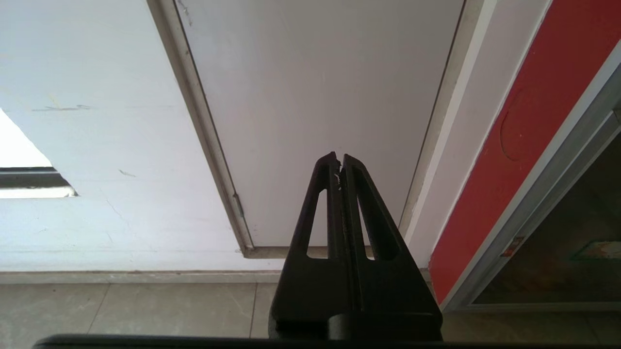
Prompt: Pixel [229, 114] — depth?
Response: 0.726 m.

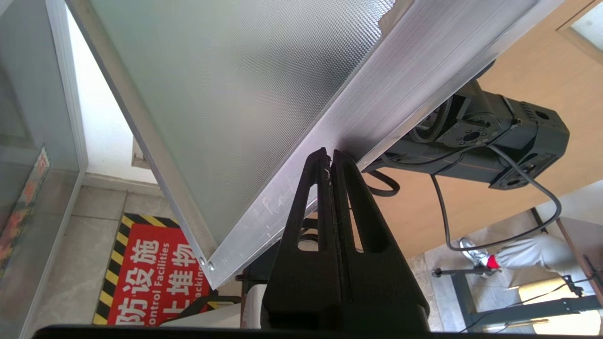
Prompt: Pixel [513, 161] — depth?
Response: 0.406 m.

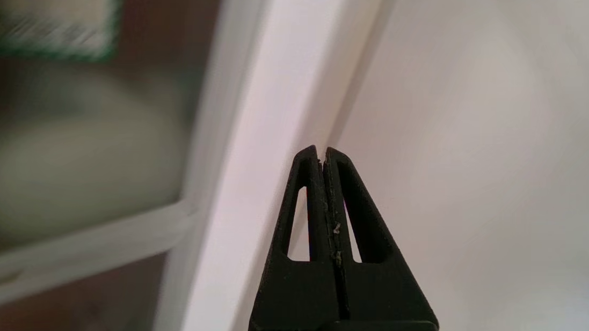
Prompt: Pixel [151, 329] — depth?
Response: 0.684 m.

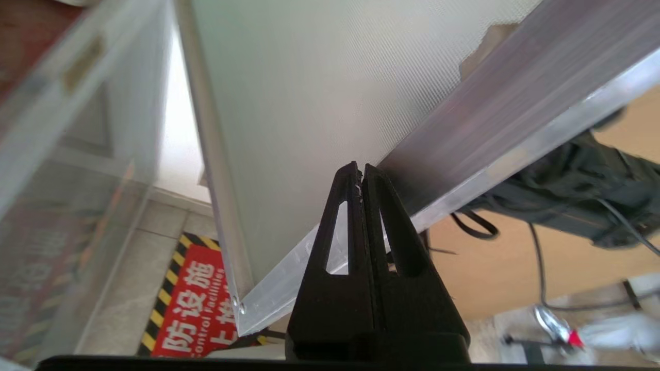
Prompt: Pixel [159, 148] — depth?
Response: 1.050 m.

